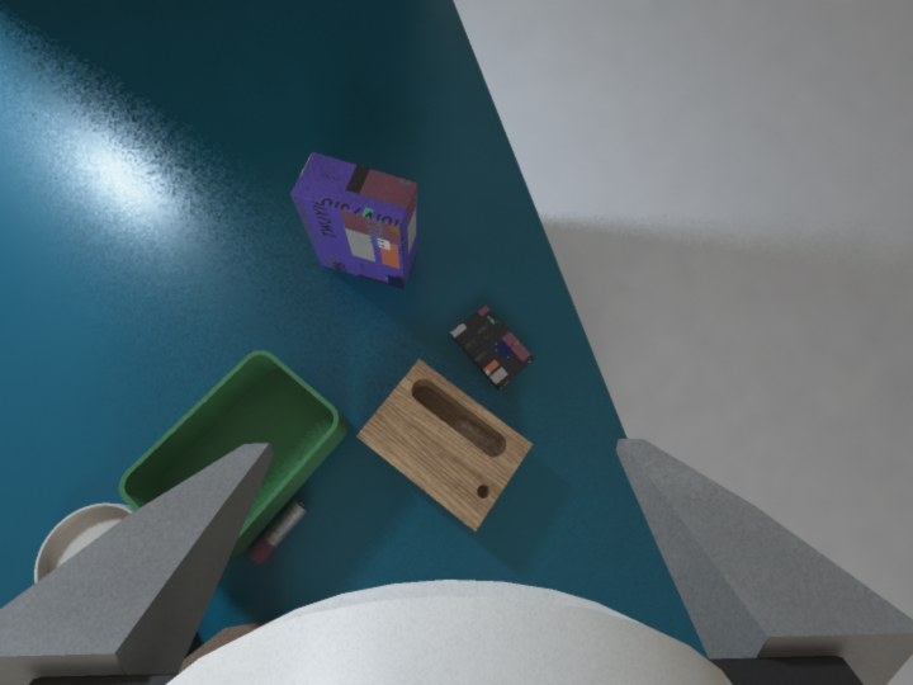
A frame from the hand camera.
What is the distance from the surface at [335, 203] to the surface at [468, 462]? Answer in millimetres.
231

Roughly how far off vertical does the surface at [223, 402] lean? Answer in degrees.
0

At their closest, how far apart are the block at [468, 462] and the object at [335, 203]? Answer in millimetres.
83

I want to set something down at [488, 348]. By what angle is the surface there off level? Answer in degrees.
0

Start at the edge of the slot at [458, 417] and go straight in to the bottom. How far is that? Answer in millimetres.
30

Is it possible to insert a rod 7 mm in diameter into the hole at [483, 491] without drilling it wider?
Yes

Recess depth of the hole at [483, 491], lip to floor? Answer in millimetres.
11

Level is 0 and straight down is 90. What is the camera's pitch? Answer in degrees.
71

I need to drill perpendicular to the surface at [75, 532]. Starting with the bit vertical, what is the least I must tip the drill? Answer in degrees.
1

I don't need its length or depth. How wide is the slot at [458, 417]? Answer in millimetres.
21

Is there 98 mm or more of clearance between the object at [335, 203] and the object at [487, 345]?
No

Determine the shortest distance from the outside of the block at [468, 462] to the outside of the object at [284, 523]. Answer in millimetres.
68

